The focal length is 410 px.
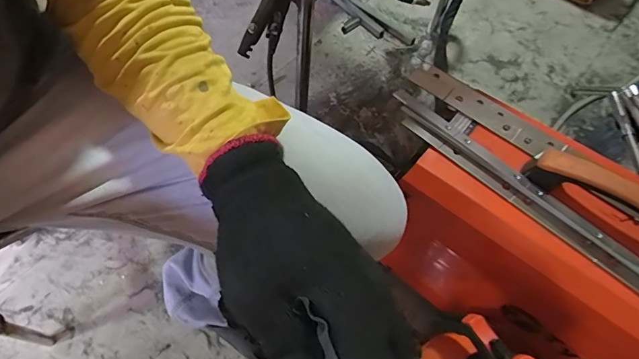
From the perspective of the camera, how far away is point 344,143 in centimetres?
35.2

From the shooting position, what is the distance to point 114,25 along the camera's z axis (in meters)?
0.265

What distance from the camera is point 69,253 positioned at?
0.796m

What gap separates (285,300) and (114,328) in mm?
672

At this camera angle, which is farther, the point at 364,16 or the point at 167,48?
the point at 364,16

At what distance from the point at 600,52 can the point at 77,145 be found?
132.8 centimetres

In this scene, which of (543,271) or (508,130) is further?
(508,130)

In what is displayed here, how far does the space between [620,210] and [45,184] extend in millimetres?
601

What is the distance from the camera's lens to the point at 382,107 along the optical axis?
1053 mm

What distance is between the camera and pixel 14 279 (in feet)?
2.490

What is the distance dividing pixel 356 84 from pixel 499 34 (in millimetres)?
488

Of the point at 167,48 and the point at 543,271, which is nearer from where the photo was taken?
the point at 167,48

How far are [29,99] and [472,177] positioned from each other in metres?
0.484

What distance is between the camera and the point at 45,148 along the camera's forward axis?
11.56 inches

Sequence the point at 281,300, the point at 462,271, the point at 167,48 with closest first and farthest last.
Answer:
the point at 281,300 → the point at 167,48 → the point at 462,271

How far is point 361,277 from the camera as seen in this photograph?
0.212 meters

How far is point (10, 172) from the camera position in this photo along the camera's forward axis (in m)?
0.284

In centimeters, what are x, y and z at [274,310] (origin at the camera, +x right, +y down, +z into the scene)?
(-2.4, 6.5, 21.2)

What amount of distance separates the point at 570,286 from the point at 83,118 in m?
0.526

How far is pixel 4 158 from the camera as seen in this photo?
0.284 metres

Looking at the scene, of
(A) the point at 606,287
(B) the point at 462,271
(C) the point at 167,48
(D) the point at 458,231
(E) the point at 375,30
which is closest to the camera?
(C) the point at 167,48

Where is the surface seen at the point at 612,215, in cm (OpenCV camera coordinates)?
(34.0, 3.9, 52.7)

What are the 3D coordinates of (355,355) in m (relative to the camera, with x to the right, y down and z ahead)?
(0.015, 0.080, 0.199)
